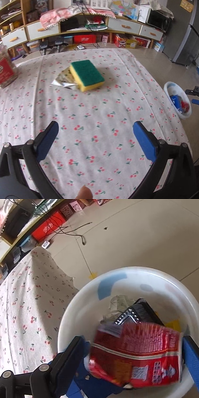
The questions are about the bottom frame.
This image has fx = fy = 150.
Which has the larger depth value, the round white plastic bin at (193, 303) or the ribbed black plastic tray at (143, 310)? the ribbed black plastic tray
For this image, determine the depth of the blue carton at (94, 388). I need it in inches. 5.6 inches
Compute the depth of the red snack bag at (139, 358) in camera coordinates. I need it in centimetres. 10.1 centimetres
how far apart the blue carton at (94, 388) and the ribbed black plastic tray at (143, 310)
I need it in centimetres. 11.6 centimetres
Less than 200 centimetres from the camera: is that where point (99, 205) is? yes
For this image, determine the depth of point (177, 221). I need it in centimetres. 54.2 centimetres
